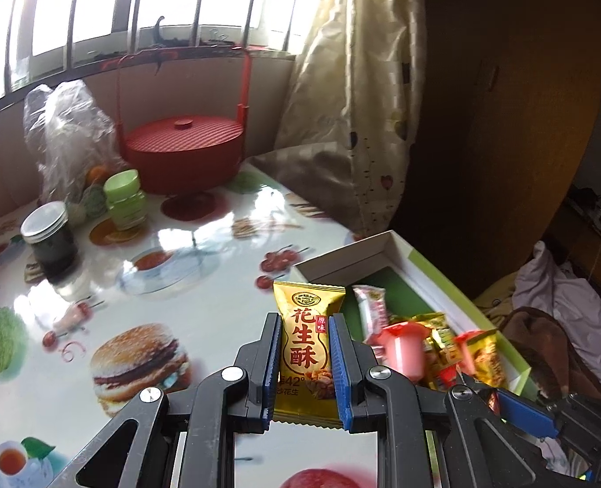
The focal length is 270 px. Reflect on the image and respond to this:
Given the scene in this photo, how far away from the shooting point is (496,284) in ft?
2.527

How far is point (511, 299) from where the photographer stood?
0.688 metres

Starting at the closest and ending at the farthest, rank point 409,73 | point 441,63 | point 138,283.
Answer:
point 138,283
point 409,73
point 441,63

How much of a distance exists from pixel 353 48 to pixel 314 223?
0.481 meters

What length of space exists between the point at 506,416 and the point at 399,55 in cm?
70.5

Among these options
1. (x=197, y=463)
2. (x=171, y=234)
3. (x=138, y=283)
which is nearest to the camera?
(x=197, y=463)

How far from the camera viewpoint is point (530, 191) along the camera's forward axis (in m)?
0.617

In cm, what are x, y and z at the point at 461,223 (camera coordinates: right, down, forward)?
(57.0, -7.7, 83.6)

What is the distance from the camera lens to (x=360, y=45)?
1.705 ft

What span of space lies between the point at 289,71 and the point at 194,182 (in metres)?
0.496

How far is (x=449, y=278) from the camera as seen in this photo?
94.5 cm

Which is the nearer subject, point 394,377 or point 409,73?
point 394,377

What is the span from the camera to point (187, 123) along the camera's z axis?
0.402 meters

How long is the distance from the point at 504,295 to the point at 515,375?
0.699 meters

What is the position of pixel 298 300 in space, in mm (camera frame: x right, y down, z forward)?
(-1, 28, 134)

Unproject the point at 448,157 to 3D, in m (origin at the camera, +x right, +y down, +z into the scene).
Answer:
(0.498, -0.295, 0.778)

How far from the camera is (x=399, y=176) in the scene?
0.674 m

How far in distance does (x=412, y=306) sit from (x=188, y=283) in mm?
244

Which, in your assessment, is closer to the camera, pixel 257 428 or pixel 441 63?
pixel 257 428

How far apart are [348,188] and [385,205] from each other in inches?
4.57

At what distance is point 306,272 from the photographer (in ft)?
0.877

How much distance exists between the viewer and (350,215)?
2.163 feet
